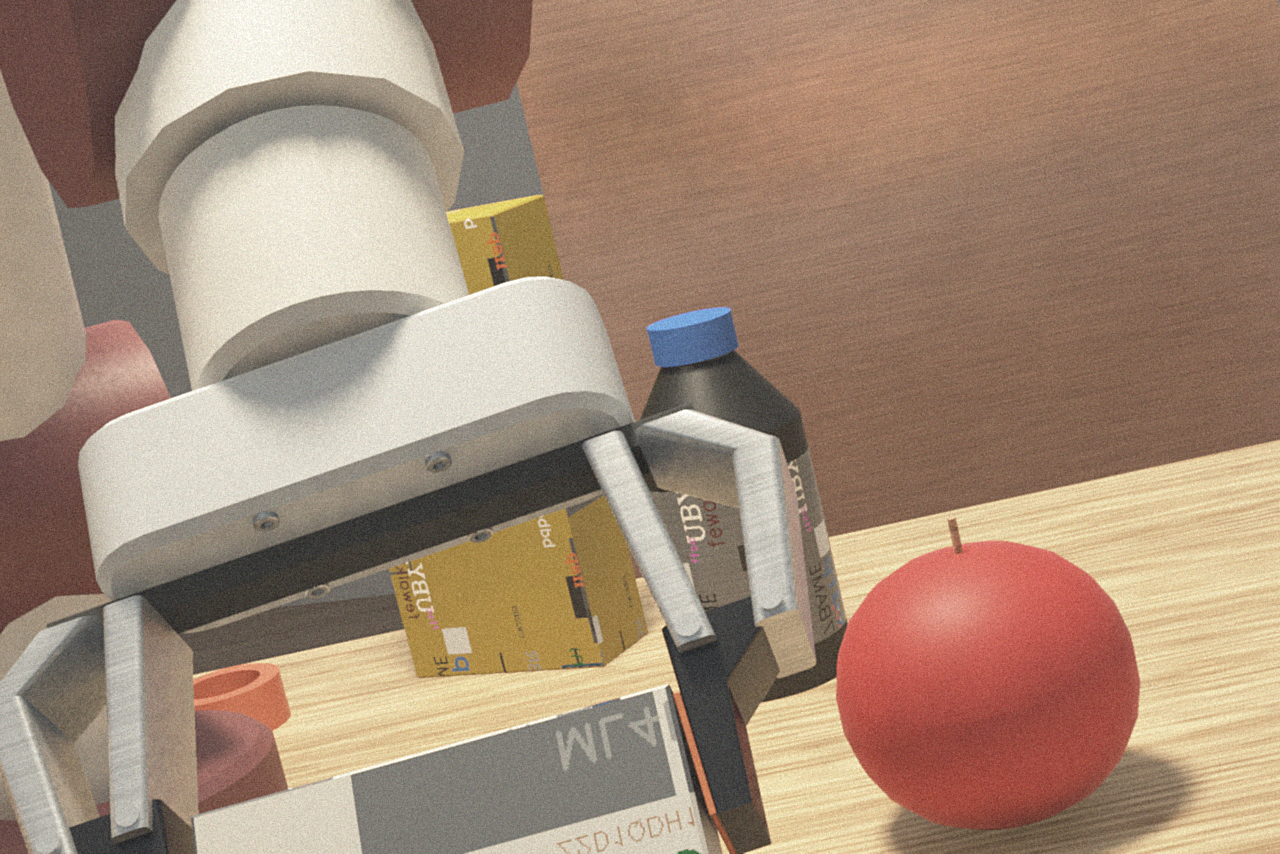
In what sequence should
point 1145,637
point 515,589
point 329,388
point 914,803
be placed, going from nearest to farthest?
1. point 329,388
2. point 914,803
3. point 1145,637
4. point 515,589

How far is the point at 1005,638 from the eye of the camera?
0.616m

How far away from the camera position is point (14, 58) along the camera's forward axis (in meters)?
0.531

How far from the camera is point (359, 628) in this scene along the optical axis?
167.71 inches

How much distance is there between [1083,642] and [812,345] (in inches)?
51.70

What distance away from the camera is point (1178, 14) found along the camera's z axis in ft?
6.124

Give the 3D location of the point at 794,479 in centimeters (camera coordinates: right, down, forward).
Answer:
(5.3, 1.8, 80.3)

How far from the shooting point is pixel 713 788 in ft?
1.296

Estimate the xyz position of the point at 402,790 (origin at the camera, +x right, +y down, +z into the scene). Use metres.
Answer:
(-0.041, 0.063, 0.404)

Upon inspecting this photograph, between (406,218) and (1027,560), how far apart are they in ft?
0.808

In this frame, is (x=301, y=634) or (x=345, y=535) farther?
(x=301, y=634)

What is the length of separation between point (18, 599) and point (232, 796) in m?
0.092

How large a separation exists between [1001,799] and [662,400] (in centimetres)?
23.0

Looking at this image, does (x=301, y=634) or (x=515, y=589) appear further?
(x=301, y=634)

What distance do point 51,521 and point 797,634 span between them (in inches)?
14.46

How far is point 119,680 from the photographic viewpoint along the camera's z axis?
425mm

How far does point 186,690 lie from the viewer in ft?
1.467

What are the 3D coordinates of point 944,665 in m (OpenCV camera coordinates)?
(0.080, 0.063, 0.618)

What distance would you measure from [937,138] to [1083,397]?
0.810 ft

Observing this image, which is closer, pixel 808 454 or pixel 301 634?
pixel 808 454

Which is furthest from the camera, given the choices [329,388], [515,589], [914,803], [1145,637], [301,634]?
[301,634]

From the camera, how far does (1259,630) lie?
0.763 meters

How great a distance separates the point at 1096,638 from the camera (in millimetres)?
624
